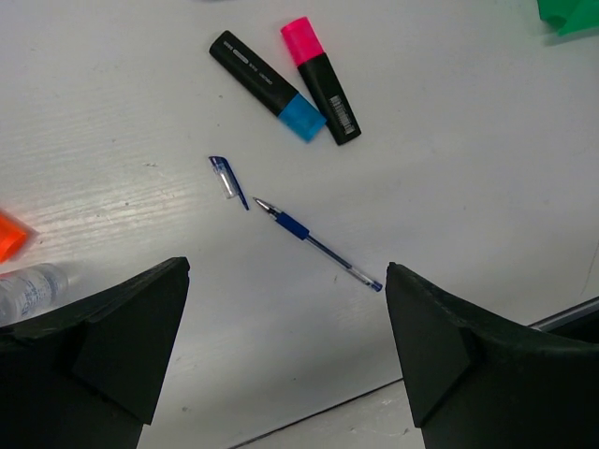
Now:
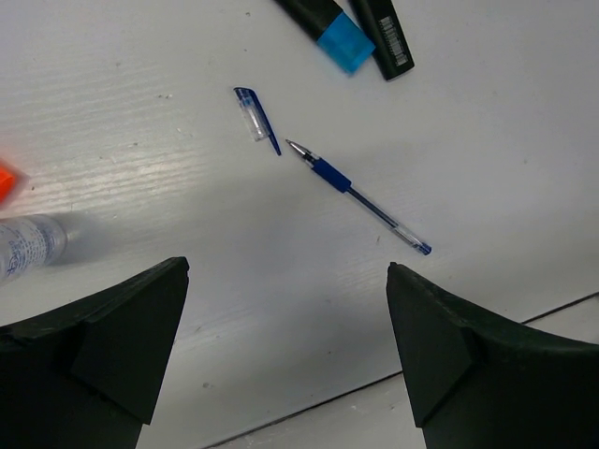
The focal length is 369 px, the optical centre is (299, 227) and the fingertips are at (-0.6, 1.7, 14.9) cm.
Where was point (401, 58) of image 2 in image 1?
[349, 128]
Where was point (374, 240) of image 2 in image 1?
[332, 280]
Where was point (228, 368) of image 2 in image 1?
[205, 393]
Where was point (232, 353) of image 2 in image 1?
[208, 380]
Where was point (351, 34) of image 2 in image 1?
[305, 110]
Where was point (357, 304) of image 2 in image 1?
[317, 335]
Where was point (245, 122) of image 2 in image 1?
[218, 184]
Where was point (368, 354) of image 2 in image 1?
[328, 380]
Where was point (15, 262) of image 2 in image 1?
[27, 307]
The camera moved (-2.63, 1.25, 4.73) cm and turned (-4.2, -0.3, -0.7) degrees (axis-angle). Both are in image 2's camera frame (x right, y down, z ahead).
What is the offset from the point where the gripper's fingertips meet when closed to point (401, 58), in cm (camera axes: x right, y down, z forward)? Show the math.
Match in image 1: (349, 128)
Lens distortion: small
With the camera's turn undone = (349, 128) rotated by (4.2, 0.3, 0.7) degrees = (354, 99)
Parallax in x = 354 - 401 = -47 px
Pixels from centre = 354 - 299 = 55 px
Depth = (focal length * move right - pixels from centre * move ahead) / parallax = (369 * (-2.63) - 55 * 4.73) / (-47) = (-970.47 - 260.15) / (-47) = -1230.62 / (-47) = 26.2 cm
Right of the camera: about 7.3 cm
Down from the camera: about -12.2 cm
From the fingertips = (right, down, depth) - fingertips = (7.3, -12.2, 26.2) - (-0.6, 1.7, 14.9) = (7.9, -13.9, 11.3) cm
Between the fingers? no
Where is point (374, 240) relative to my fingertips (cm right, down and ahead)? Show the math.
Match in image 1: (332, 280)
Lens distortion: small
With the camera's turn undone = (332, 280) rotated by (4.2, 0.3, 0.7) degrees = (333, 253)
Parallax in x = 333 - 374 = -41 px
Pixels from centre = 333 - 299 = 34 px
Depth = (focal length * move right - pixels from centre * move ahead) / parallax = (369 * (-2.63) - 34 * 4.73) / (-41) = (-970.47 - 160.82) / (-41) = -1131.29 / (-41) = 27.6 cm
Right of the camera = (x - centre x) * depth / focal length = (374 - 299) * 27.6 / 369 = 5.6 cm
Down from the camera = (y - centre y) * depth / focal length = (240 - 227) * 27.6 / 369 = 1.0 cm
From the fingertips = (right, down, depth) - fingertips = (5.6, 1.0, 27.6) - (-0.6, 1.7, 14.9) = (6.2, -0.7, 12.7) cm
Between the fingers? no
